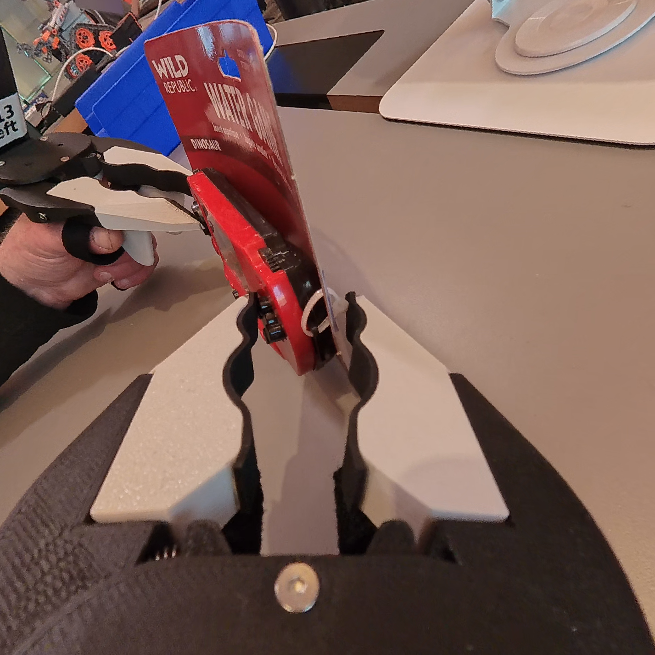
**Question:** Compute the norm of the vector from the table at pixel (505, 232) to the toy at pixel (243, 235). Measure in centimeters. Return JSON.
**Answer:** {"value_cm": 13.5}

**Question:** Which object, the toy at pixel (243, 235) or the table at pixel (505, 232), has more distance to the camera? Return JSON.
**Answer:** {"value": "table"}

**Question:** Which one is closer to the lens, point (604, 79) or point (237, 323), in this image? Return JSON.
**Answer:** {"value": "point (237, 323)"}

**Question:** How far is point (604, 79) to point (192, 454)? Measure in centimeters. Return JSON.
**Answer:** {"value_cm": 27.9}

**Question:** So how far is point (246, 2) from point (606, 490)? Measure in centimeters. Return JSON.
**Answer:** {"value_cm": 66.4}

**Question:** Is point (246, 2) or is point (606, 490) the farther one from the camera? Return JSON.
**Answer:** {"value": "point (246, 2)"}

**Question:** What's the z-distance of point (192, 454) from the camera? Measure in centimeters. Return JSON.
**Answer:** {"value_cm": 7.0}

